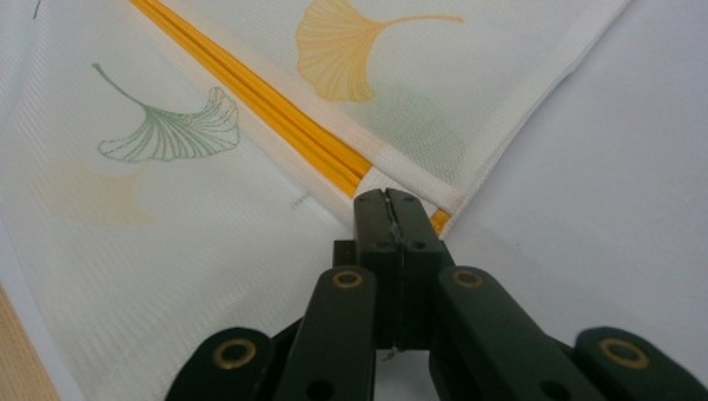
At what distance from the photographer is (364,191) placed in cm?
10.4

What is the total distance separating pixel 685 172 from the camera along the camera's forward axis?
106 mm

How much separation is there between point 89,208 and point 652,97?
20.3cm

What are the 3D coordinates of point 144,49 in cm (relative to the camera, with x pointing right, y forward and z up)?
(-10.3, 17.7, 7.4)

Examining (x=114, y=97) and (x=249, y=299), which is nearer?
(x=249, y=299)

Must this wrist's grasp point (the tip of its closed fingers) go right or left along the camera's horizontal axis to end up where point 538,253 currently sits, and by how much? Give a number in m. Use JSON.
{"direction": "right", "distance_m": 0.044}

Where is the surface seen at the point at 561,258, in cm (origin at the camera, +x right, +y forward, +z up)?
(5.9, 10.2, -1.6)

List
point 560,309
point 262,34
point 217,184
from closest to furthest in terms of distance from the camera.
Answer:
point 560,309, point 217,184, point 262,34

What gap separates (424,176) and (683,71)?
9.8 centimetres

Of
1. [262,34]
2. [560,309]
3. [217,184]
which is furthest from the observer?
[262,34]

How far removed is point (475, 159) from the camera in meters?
0.117

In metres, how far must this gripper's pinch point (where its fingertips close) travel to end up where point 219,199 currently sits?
0.055

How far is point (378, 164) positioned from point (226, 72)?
0.281 feet

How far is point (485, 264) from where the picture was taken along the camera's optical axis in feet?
0.341

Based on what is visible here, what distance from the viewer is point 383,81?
13.6cm

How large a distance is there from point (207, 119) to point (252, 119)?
0.077ft

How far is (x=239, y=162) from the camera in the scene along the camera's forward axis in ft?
0.419

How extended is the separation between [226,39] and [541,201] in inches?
5.63

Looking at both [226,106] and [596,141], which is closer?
[596,141]

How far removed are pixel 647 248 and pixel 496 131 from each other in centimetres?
5.3

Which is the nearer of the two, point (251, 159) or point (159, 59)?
point (251, 159)

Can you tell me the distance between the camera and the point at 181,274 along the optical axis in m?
0.107

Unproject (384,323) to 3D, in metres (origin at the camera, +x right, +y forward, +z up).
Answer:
(0.006, 0.074, -0.025)

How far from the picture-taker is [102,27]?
0.189 m

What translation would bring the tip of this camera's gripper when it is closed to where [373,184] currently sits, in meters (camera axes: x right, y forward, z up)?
(-0.003, -0.008, 0.011)

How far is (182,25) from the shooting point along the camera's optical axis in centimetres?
16.9

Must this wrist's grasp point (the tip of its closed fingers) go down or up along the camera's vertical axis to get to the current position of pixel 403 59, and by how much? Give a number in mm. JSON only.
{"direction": "up", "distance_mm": 60}
